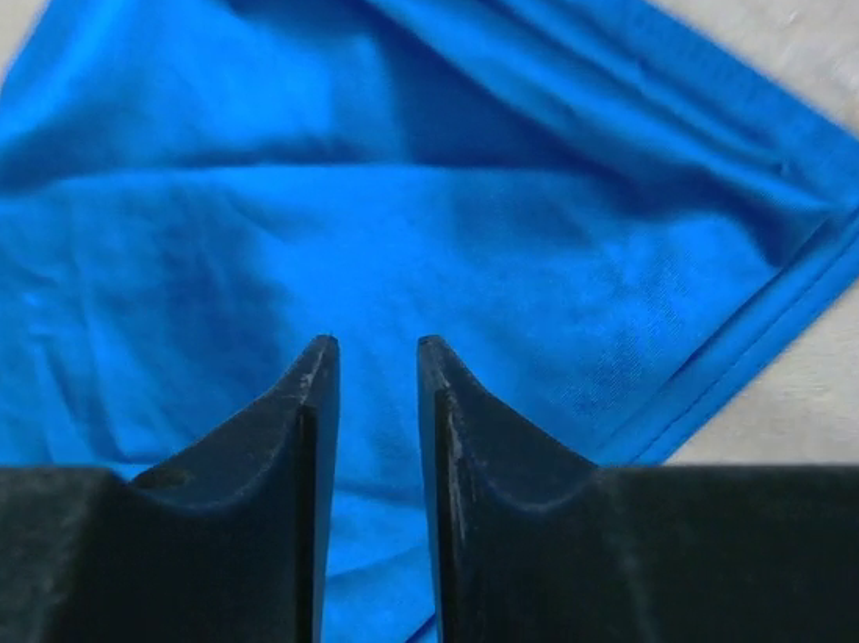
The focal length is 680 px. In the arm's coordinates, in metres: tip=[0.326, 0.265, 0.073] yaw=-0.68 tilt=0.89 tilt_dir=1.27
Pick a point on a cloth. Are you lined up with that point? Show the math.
Cloth: pixel (355, 130)
Where the gripper would land if lowered vertically: (460, 313)
Offset right in the image ≈ -0.033 m
Offset up in the image ≈ 0.054 m
Image right, in the arm's axes = (cos(yaw), sin(yaw)) = (cos(-0.68), sin(-0.68)) = (0.778, -0.629)
Image up, in the arm's axes = (-sin(yaw), cos(yaw)) = (0.629, 0.778)
Move = offset right * image right + offset up * image up = -0.033 * (0.778, -0.629) + 0.054 * (0.629, 0.778) = (0.008, 0.063) m
Target = tip + move = (0.326, 0.265) + (0.008, 0.063) = (0.334, 0.328) m
Distance to move = sqrt(0.008^2 + 0.063^2) = 0.064 m
Lined up (within 0.02 m)? 0.064 >= 0.02, so no
